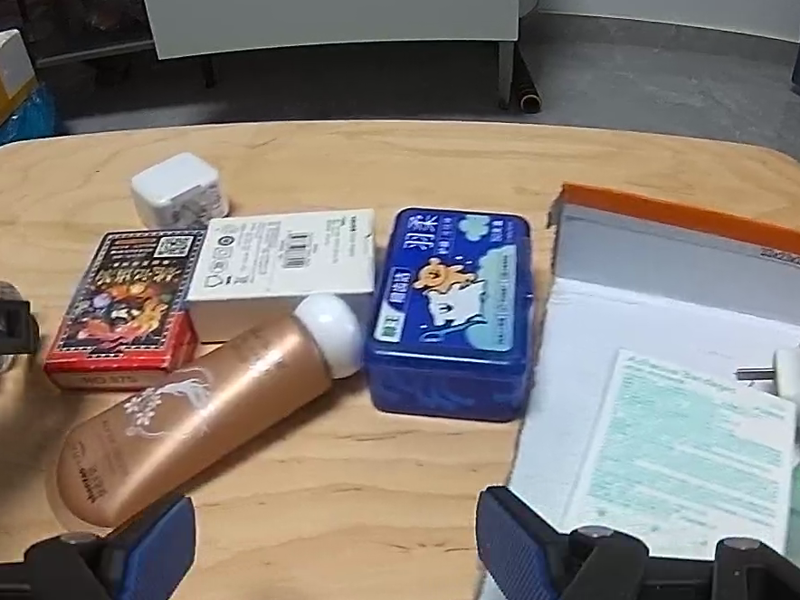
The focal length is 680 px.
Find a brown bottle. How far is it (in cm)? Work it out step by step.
Location: (162, 435)
Opposite edges: (61, 497), (355, 317)
Apparent span = sqrt((355 - 61)**2 + (497 - 317)**2) = 345 px
Real span ~ 12.8 cm
Depth = focal length * real span / apparent span = 680 * 12.8 / 345 = 25.2 cm
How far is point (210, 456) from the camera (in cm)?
23.4
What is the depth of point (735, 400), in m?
0.197
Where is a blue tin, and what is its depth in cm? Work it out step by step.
Location: (449, 346)
Opposite edges: (376, 308), (531, 320)
Apparent span = sqrt((531 - 376)**2 + (320 - 308)**2) = 155 px
Real span ~ 5.6 cm
Depth = focal length * real span / apparent span = 680 * 5.6 / 155 = 24.6 cm
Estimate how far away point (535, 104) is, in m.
1.170
